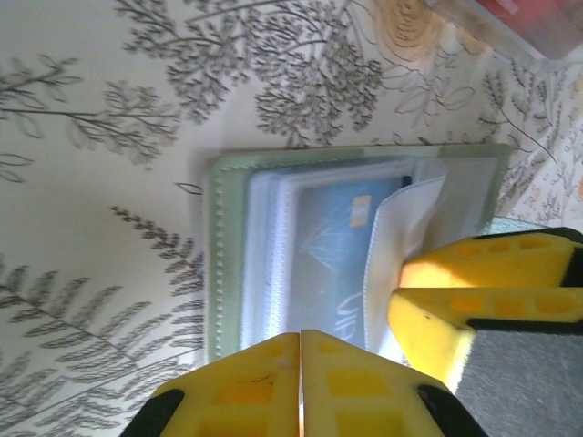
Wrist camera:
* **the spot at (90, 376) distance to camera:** 9.5 centimetres
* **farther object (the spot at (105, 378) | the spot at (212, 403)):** the spot at (105, 378)
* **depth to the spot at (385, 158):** 12.5 centimetres
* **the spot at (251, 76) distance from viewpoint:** 9.4 centimetres
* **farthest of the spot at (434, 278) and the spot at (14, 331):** the spot at (434, 278)
